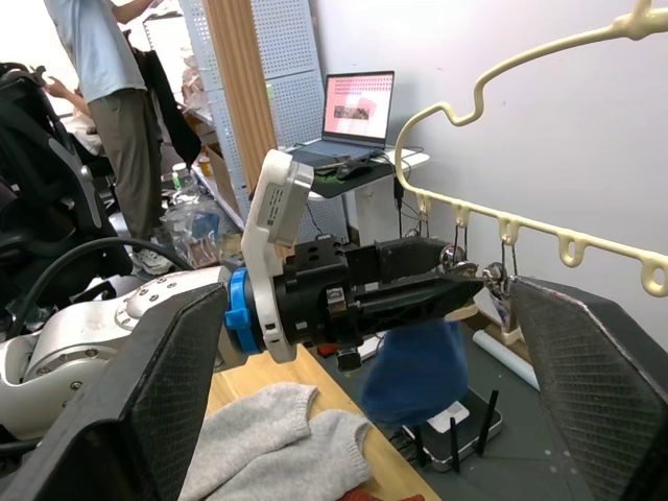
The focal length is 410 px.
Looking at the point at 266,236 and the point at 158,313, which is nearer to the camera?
the point at 158,313

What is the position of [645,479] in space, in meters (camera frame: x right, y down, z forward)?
(0.049, 0.036, 0.063)

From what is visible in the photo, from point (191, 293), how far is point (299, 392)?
1.208 feet

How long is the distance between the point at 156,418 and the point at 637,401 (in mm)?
76

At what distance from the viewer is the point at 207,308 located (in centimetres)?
9.1

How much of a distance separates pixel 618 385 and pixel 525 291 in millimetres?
35

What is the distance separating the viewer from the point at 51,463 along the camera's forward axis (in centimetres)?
5.3

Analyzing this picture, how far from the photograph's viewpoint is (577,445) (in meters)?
0.077

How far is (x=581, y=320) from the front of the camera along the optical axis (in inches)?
3.01

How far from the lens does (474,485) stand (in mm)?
946

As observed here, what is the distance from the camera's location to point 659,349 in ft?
0.218

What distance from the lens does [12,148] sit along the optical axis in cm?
109.4

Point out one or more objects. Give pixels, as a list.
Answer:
- person (110, 95)

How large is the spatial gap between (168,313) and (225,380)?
435mm

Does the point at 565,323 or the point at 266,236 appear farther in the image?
the point at 266,236

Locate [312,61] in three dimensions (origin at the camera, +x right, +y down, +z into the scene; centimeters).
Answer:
(-8.4, -71.8, 156.5)

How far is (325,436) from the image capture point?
0.382m

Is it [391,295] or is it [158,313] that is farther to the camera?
[391,295]
